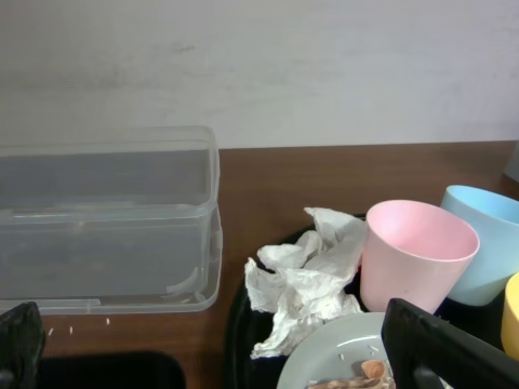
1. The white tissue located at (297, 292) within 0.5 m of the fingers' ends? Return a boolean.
True
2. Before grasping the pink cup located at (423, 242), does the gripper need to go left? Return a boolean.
False
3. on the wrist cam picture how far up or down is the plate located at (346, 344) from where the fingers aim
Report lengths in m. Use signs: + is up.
-0.148
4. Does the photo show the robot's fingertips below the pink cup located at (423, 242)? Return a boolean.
True
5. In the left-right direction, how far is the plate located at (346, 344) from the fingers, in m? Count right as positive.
0.100
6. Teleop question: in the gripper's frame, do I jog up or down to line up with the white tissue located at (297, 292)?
down
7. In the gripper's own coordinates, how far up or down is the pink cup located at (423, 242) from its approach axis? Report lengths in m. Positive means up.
-0.095
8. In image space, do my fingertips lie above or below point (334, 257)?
Below
